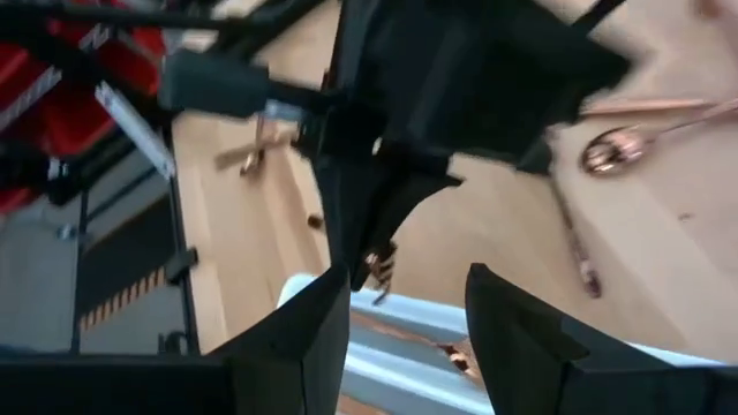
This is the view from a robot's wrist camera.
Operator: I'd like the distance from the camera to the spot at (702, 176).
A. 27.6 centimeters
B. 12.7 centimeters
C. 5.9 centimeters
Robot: A
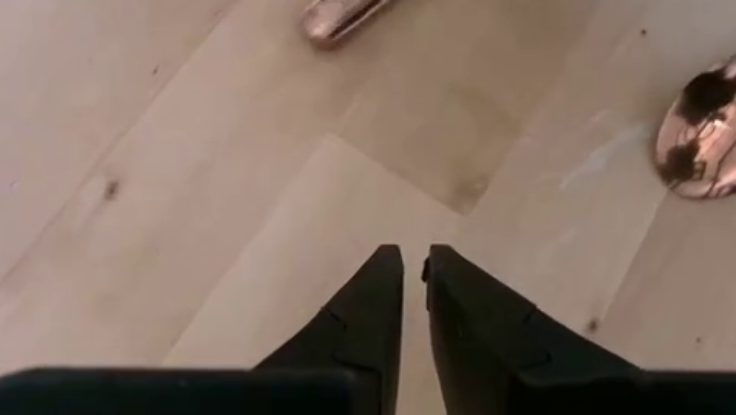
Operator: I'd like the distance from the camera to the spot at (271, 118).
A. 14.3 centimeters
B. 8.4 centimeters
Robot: A
